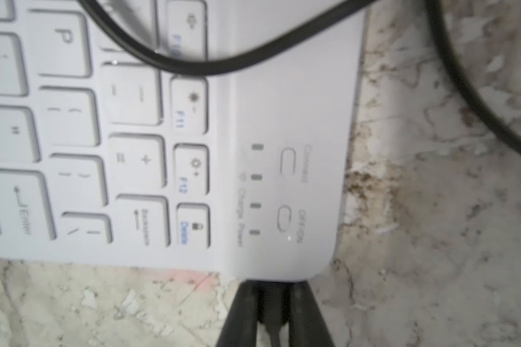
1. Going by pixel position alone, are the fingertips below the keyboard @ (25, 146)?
Yes.
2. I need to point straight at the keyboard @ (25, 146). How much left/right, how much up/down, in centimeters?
I'd say 6.5 cm to the left and 5.0 cm up.
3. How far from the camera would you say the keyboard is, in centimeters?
Looks like 7.8 cm.
